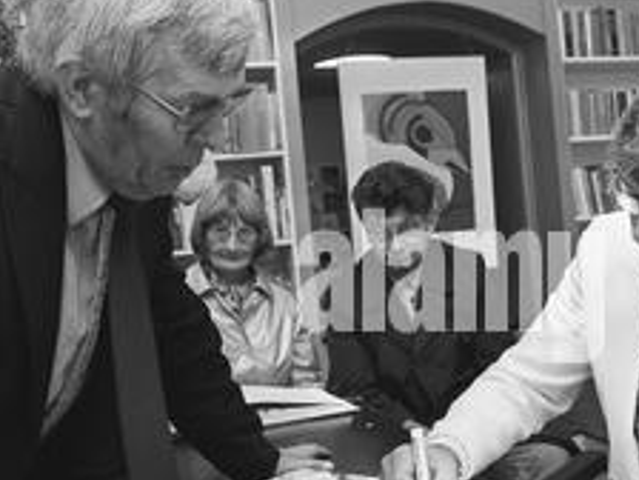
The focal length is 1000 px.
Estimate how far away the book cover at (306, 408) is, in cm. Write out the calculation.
Edge pixels: (250, 406), (355, 406)
Physical span: about 18.8 cm
Apparent span = 355 - 250 = 105 px
Depth = focal length * physical span / apparent span = 1000 * 18.8 / 105 = 179.0 cm
